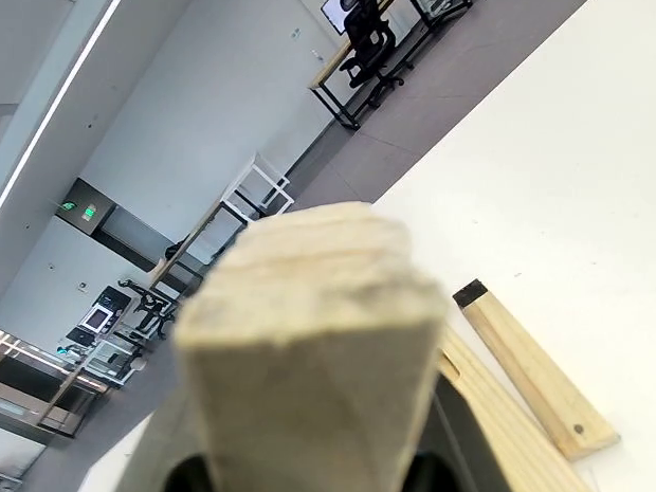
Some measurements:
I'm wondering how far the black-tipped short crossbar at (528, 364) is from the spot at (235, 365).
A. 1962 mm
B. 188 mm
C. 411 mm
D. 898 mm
B

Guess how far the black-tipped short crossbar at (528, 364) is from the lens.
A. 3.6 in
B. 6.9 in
B

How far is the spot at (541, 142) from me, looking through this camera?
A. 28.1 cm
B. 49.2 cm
A

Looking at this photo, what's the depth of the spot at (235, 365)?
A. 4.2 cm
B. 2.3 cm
A

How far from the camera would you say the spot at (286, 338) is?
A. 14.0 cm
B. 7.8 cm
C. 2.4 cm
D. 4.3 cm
D

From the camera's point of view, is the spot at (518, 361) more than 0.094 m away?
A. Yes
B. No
A

